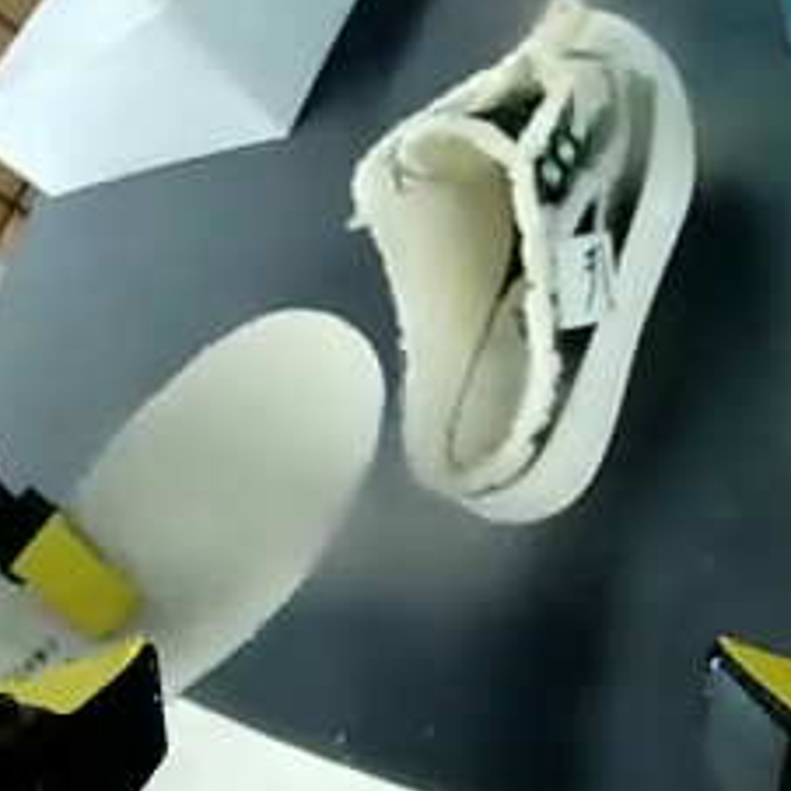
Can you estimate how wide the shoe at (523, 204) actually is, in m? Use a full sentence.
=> In reality, the shoe at (523, 204) is 0.132 metres wide.
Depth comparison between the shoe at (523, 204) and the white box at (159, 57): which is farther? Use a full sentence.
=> In terms of distance to the camera, between the shoe at (523, 204) and the white box at (159, 57) the larger belongs to the white box.
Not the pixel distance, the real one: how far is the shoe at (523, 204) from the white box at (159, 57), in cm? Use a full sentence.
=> A straight line from the shoe at (523, 204) to the white box at (159, 57) would be 34.8 centimetres long.
